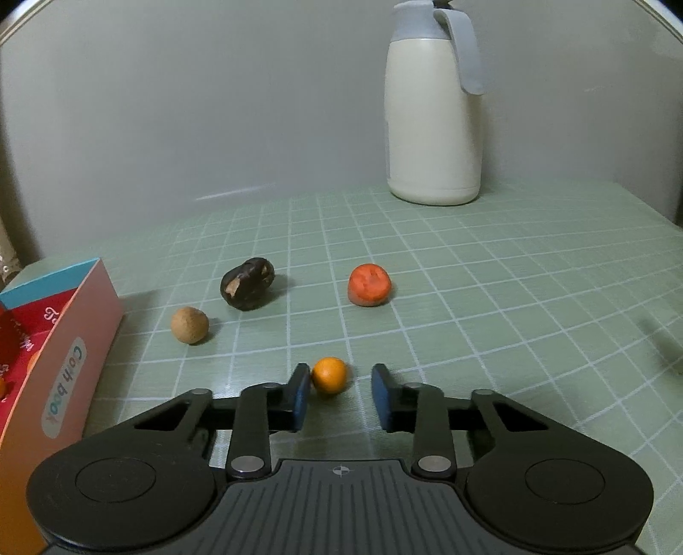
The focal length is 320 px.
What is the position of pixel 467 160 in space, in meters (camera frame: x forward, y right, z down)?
(0.340, 0.153, -0.162)

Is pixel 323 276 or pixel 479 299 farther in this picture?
pixel 323 276

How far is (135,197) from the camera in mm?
444

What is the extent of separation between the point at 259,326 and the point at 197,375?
0.057m

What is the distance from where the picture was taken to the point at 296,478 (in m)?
0.056

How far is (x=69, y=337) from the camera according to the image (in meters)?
0.150

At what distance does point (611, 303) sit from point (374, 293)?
0.204m

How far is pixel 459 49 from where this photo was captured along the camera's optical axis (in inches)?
9.05

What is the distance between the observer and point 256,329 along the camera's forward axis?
0.217 meters

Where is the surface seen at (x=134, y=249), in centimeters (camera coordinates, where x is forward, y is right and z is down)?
(36.3, -27.8, -6.1)

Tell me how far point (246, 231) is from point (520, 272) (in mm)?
293

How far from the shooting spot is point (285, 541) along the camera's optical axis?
1.56 inches

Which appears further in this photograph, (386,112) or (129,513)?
(386,112)

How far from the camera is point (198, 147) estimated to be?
1.371ft

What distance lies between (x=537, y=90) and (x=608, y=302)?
1.405ft

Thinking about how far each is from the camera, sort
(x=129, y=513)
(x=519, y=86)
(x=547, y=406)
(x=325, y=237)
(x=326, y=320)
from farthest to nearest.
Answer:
(x=519, y=86) → (x=325, y=237) → (x=326, y=320) → (x=547, y=406) → (x=129, y=513)

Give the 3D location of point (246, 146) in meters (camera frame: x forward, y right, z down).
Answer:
(0.428, -0.142, -0.223)

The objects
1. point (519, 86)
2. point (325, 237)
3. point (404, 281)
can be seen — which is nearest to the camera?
point (404, 281)

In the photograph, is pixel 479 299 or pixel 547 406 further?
pixel 479 299

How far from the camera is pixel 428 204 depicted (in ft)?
1.246

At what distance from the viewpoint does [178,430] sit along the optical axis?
0.227ft

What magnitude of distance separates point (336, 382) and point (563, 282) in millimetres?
213

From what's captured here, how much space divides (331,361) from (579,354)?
160mm
